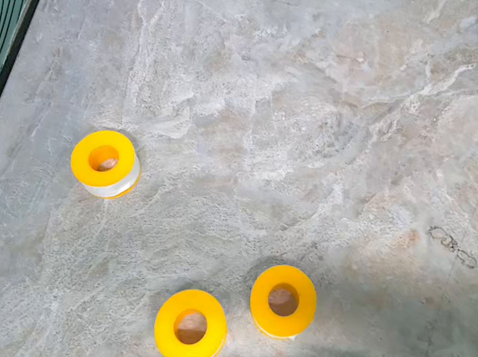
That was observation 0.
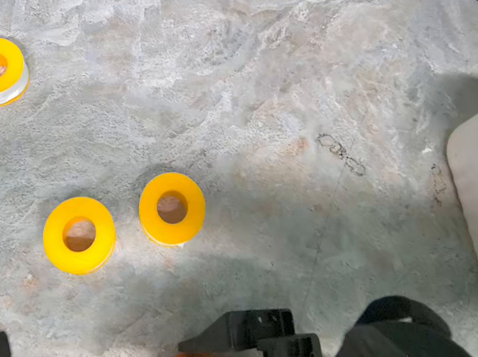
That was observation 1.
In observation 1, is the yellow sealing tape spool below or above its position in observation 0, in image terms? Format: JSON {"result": "above"}
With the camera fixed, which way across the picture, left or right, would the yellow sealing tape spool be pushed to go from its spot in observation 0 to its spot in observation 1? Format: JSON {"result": "left"}
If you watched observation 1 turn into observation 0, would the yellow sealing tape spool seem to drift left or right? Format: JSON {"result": "right"}
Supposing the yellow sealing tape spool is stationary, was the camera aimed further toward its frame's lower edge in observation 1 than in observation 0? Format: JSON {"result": "yes"}
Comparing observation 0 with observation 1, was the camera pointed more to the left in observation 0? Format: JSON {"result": "yes"}
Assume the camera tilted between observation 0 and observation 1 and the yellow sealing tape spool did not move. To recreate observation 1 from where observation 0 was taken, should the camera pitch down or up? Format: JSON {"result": "down"}
